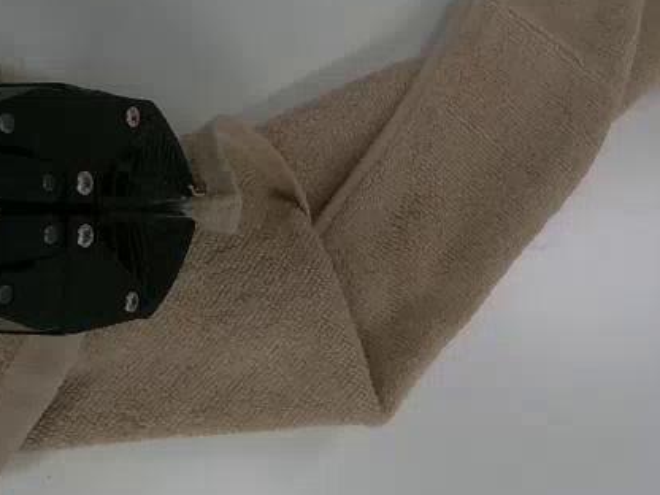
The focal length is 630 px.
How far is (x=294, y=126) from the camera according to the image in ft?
0.871

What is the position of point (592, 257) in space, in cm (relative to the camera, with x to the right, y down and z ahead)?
(15.4, 0.6, 35.3)

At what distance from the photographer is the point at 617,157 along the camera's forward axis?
13.54 inches

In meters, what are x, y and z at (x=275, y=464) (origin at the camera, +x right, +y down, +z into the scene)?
(-0.024, 0.100, 0.301)

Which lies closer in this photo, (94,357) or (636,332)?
(94,357)

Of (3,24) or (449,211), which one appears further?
(449,211)

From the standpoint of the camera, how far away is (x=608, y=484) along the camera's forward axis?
40.0cm

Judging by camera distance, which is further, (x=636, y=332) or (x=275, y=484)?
(x=636, y=332)

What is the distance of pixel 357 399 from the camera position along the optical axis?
28.2 cm

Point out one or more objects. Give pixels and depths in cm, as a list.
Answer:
- towel (491,130): 28.8 cm

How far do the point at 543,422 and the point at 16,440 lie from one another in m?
0.271

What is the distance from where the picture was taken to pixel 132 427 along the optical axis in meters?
0.258

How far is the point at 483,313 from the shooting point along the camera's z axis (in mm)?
329

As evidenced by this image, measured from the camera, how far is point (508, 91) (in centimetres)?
28.7

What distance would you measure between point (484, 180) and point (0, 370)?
0.207 metres

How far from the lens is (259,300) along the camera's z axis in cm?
26.0

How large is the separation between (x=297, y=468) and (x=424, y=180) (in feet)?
0.490

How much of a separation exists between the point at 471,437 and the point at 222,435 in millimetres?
139
